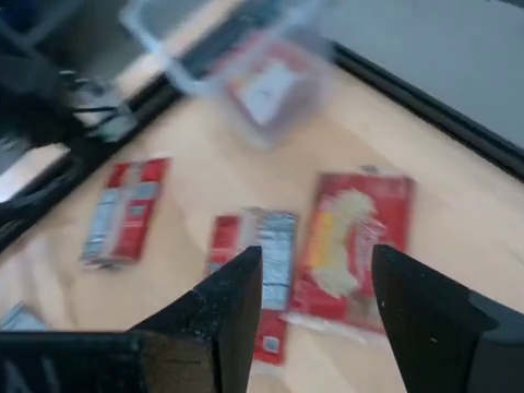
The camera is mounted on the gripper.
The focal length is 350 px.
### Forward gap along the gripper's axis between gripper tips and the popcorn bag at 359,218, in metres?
It's 0.24 metres.

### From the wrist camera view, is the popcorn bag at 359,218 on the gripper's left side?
no

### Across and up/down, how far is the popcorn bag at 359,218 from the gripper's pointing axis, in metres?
The gripper should go 0.07 metres right and 0.09 metres down.

